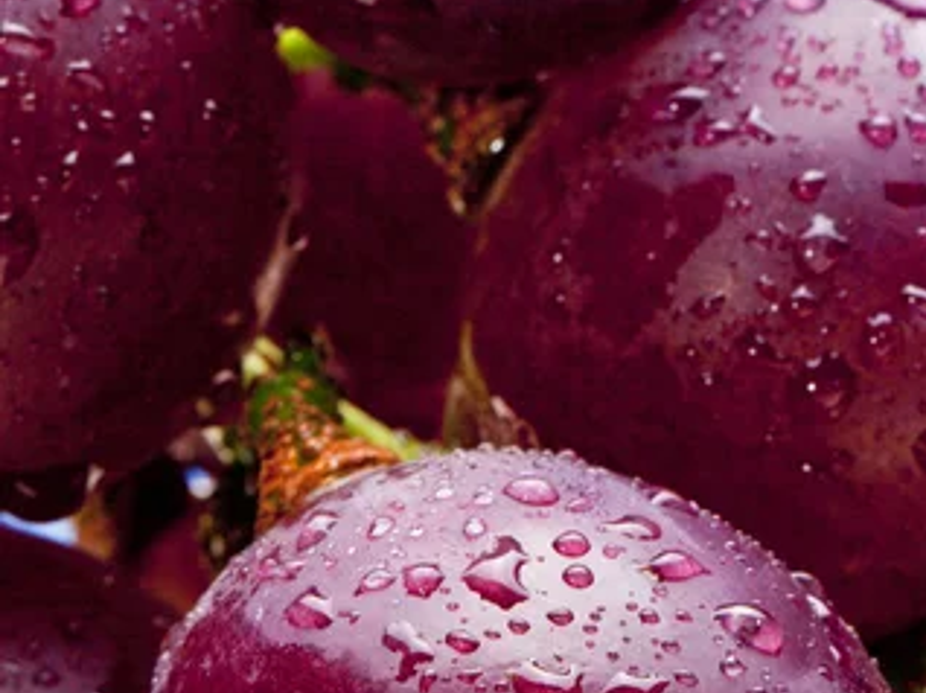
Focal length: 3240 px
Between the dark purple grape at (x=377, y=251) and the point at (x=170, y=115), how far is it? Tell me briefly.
That's roughly 24 mm.
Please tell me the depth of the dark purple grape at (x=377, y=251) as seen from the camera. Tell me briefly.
Roughly 110 mm.
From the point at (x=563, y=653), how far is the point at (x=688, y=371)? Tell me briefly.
Best guess: 14 mm.
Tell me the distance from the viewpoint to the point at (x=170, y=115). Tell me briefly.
Maybe 87 mm.
